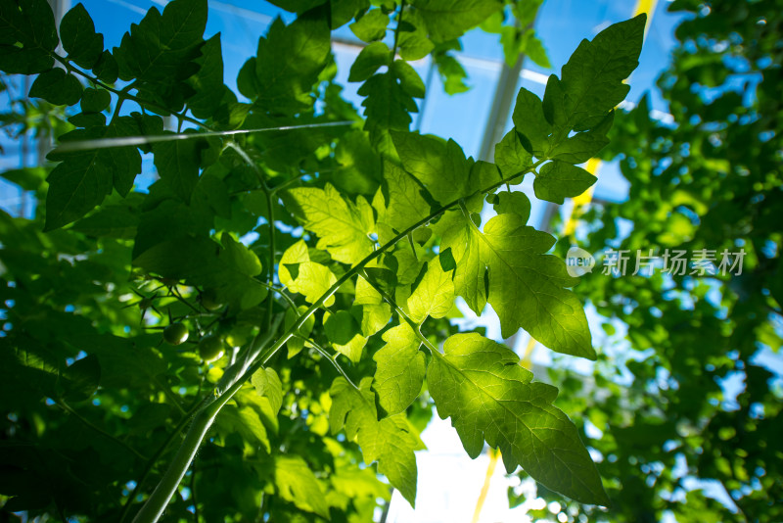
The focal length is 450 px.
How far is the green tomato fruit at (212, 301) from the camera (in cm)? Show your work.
Endpoints: (205, 290), (215, 310)
True size ~ 2.3 cm
Size in the image = sqrt((215 - 205)**2 + (310 - 290)**2) = 22 px
Depth = focal length * true size / size in the image = 450 * 2.3 / 22 = 47.0 cm
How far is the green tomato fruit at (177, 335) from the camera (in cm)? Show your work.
Endpoints: (163, 333), (188, 333)
True size ~ 2.8 cm
Size in the image = 188 - 163 = 25 px
Depth = focal length * true size / size in the image = 450 * 2.8 / 25 = 50.4 cm
